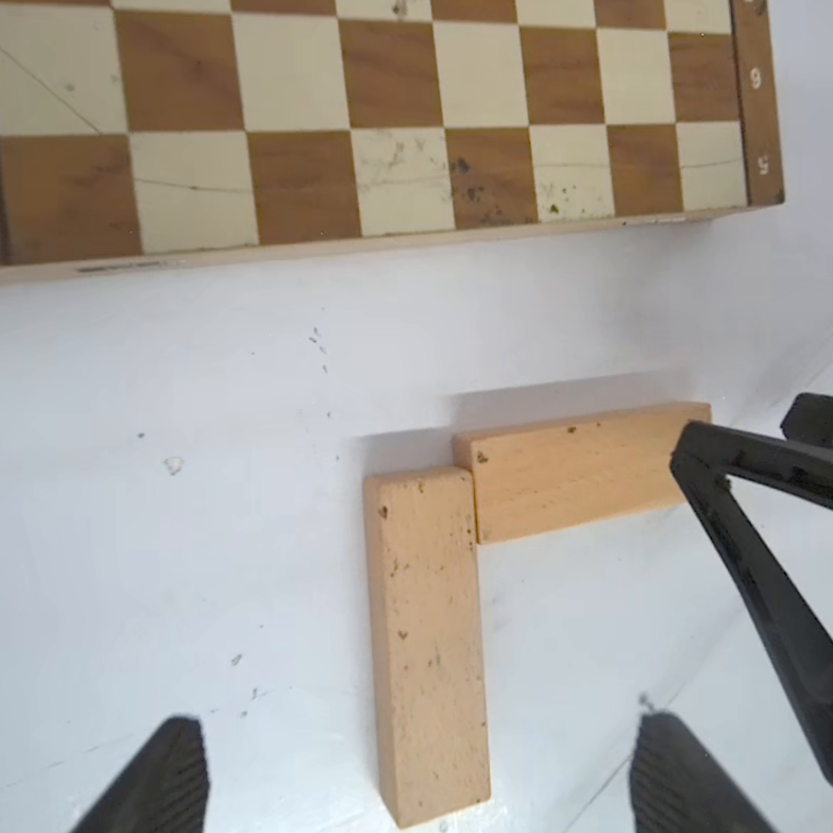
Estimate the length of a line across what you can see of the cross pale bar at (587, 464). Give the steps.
Actual span ≈ 3.1 cm
Edges: (580, 417), (596, 522)
Span in pixels = sqrt((596 - 580)^2 + (522 - 417)^2) = 106 px
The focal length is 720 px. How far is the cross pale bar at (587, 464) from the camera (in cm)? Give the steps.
Depth = focal length * actual span / span in pixels = 720 * 3.1 / 106 = 21.1 cm
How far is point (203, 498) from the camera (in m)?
0.19
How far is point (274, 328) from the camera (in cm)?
19.8
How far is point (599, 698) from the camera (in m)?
0.24
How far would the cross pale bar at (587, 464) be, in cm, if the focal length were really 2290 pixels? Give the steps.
Depth = focal length * actual span / span in pixels = 2290 * 3.1 / 106 = 67.0 cm
